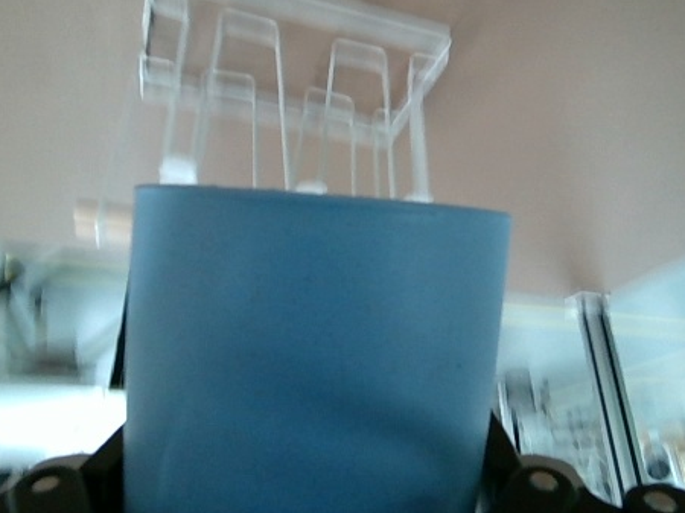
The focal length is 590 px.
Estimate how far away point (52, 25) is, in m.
0.444
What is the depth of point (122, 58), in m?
0.477
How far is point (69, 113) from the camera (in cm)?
53.5
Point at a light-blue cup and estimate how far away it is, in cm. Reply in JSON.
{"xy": [312, 350], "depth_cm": 8.9}
